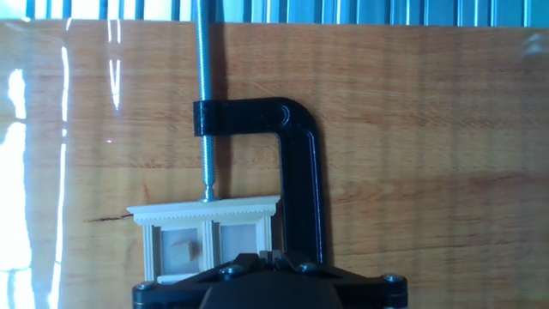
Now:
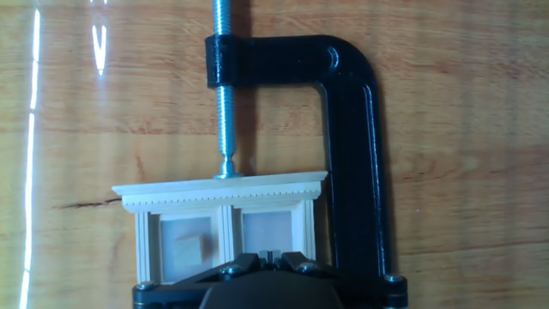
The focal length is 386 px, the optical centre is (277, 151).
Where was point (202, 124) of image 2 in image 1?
[192, 160]
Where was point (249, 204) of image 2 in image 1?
[224, 219]
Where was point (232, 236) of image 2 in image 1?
[212, 242]
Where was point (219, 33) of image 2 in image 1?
[202, 98]
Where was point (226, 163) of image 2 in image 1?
[208, 190]
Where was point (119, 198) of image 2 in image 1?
[131, 214]
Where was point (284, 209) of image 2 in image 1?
[250, 222]
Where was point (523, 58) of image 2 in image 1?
[429, 111]
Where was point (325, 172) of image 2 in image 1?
[279, 197]
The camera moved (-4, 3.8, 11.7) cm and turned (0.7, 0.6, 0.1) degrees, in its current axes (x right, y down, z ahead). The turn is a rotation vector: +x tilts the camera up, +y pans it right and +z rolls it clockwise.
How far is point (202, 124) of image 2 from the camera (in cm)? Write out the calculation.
Match in image 1: (192, 160)
Lens distortion: small
Corrected for the turn = (192, 160) rotated by (-0.7, -0.6, -0.1) degrees = (188, 165)
Parallax in y = 165 − 124 = 41 px
Pixels from centre = 165 − 151 = 14 px
Depth = (focal length × move down − pixels from centre × move ahead) / parallax = (386 × 3.8 − 14 × 11.7) / 41 = (1466.8 − 163.8) / 41 = 1303 / 41 = 31.8 cm
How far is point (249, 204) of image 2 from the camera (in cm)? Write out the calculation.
Match in image 1: (224, 219)
Lens distortion: small
Corrected for the turn = (224, 219) rotated by (-0.7, -0.6, -0.1) degrees = (220, 224)
Parallax in x = 220 − 249 = -29 px
Pixels from centre = 220 − 277 = -57 px
Depth = (focal length × move right − pixels from centre × move ahead) / parallax = (386 × (-4) − (-57) × 11.7) / (-29) = (-1544 − (-666.9)) / (-29) = -877.1 / (-29) = 30.2 cm
